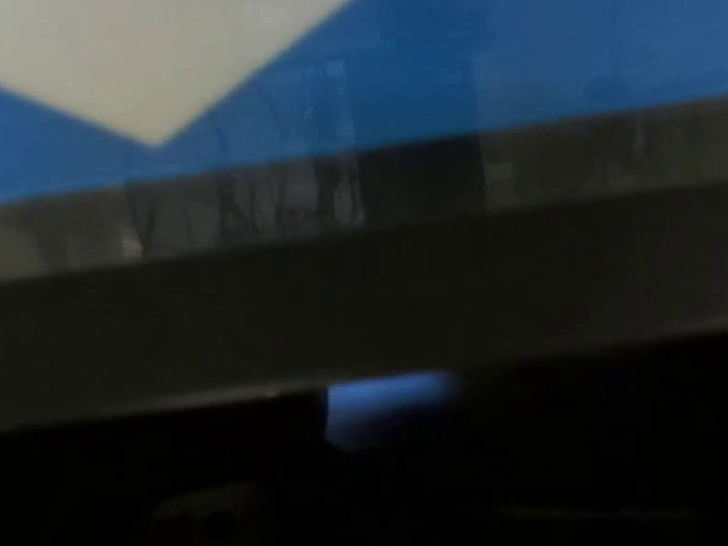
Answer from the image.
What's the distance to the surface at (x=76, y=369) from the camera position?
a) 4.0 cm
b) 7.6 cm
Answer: b
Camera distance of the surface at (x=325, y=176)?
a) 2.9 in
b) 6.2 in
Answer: a
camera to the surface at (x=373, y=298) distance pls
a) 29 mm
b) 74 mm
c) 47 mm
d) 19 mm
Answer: b
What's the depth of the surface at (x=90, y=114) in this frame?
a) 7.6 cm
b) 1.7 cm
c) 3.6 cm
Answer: a
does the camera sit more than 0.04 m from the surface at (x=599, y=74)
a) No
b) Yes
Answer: b
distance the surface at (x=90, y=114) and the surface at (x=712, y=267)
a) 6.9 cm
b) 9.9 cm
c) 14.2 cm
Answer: a
